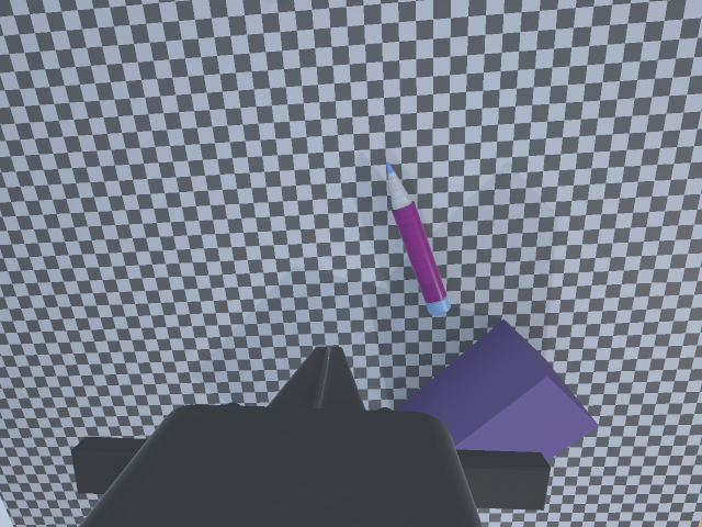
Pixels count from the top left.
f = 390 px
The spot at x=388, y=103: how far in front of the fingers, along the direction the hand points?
3.1 in.
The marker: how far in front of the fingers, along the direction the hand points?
2.8 in.
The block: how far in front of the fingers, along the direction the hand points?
1.4 in.
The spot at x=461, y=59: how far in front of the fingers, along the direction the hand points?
3.0 in.
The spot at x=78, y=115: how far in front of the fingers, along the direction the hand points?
3.2 in.
